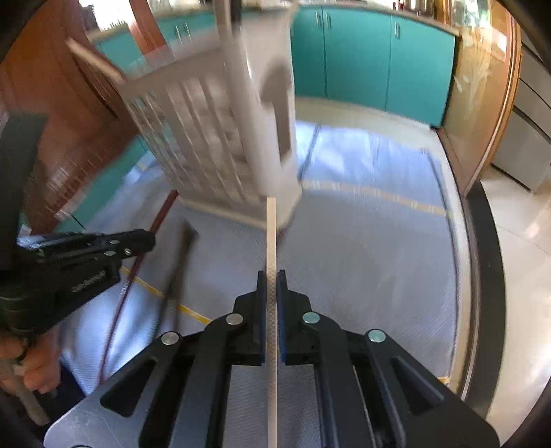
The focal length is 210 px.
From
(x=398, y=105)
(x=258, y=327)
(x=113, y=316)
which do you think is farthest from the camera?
(x=398, y=105)

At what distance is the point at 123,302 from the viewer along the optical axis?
0.154 metres

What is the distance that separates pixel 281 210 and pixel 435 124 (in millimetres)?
1526

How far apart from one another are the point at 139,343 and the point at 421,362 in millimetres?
217

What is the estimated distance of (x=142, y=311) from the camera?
0.149 metres

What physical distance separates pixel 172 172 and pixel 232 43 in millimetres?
148

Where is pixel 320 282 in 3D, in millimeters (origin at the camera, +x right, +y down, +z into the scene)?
(35, 43, 151)

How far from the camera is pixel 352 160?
22.7cm

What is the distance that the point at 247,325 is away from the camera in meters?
0.077

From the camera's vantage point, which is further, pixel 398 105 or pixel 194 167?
pixel 398 105

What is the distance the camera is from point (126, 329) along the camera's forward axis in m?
0.138

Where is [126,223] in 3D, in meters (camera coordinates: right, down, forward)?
(-0.174, 0.000, 0.211)

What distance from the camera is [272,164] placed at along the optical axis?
0.467ft

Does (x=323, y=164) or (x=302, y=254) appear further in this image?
(x=323, y=164)

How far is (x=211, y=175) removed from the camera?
0.547 ft

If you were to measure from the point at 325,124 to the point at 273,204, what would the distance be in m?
1.153

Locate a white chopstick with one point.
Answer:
(271, 234)

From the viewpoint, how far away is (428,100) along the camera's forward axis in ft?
2.983
